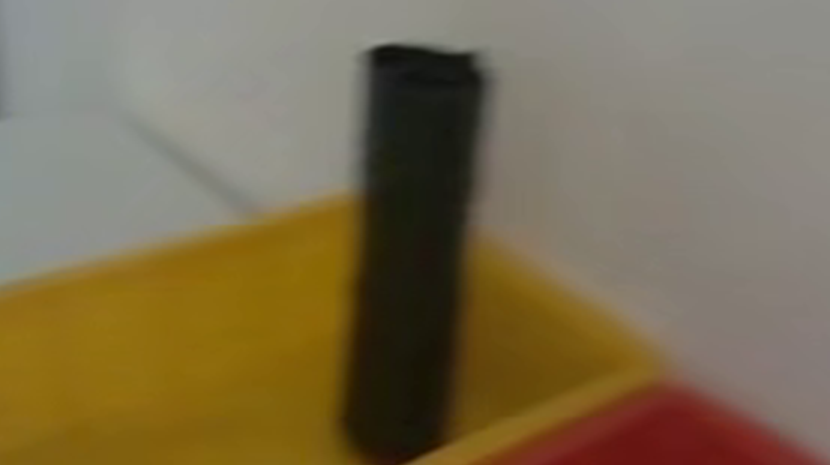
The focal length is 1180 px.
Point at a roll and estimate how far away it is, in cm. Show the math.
Position in the image: (415, 250)
Opposite edges: (359, 255), (466, 263)
Size in pixels = √((466 − 359)² + (263 − 255)²) = 107 px
Physical size ≈ 3.9 cm
Distance = focal length × physical size ÷ size in pixels = 1180 × 3.9 ÷ 107 = 43.0 cm
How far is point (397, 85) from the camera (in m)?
0.394
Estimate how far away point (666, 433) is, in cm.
43.5
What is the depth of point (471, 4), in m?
0.482
